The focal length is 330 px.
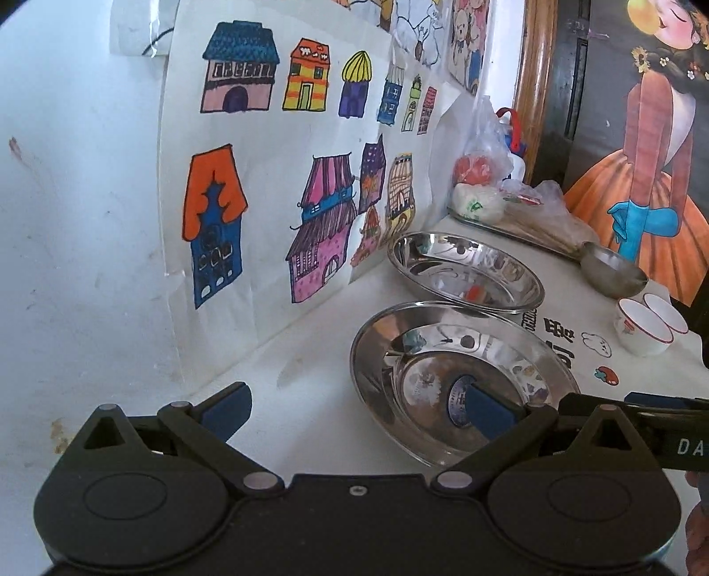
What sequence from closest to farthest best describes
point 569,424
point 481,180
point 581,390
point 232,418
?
1. point 569,424
2. point 232,418
3. point 581,390
4. point 481,180

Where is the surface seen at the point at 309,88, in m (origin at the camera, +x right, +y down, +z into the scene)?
(-0.029, -0.129, 0.165)

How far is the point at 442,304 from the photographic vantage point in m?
0.228

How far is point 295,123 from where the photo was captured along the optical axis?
171mm

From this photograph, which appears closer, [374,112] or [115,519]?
[115,519]

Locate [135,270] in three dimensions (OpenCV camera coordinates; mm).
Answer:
(-97, -16, 121)

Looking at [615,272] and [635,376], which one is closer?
[635,376]

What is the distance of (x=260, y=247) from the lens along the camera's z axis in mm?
193

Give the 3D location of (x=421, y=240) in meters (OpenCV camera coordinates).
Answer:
(0.071, -0.073, 0.362)

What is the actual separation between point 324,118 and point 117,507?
22.0 cm

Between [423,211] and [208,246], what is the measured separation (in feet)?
1.059

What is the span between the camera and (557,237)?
485 millimetres

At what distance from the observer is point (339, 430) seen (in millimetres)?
176

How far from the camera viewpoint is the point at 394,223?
34.9 cm

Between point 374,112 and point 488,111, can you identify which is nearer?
point 374,112

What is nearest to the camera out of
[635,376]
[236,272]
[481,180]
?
[236,272]

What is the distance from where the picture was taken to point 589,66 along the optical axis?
22.05 inches

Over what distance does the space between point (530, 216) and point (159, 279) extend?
547 millimetres

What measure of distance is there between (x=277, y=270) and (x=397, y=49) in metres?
0.225

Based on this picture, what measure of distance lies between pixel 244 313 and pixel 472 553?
18.8 cm

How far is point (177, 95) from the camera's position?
0.331ft

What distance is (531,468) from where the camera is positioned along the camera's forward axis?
5.8cm

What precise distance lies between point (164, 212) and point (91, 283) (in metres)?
0.045
